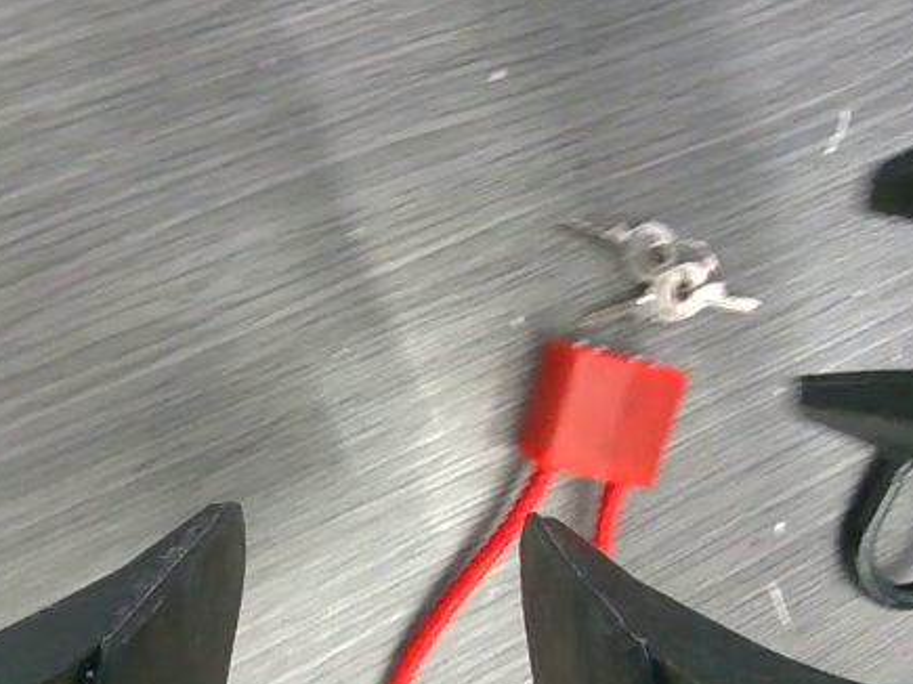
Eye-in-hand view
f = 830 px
Input: How far in the gripper's pointing direction does the small black hook lie beyond the fingertips?
A) 4.5 cm
B) 3.2 cm
C) 6.4 cm
D) 9.0 cm
Output: C
Input: what's the side-to-side gap from the fingers to the small black hook
A) left 14.9 cm
B) right 14.9 cm
Output: B
